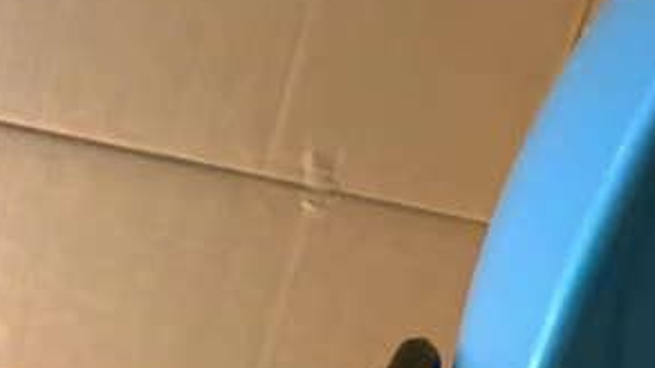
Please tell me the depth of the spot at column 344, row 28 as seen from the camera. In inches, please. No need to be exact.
22in
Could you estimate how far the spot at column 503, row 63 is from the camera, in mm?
591mm
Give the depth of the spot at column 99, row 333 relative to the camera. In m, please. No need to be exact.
0.65m
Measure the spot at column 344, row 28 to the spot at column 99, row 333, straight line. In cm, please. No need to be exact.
32cm
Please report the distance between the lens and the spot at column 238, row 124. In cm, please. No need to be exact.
59cm
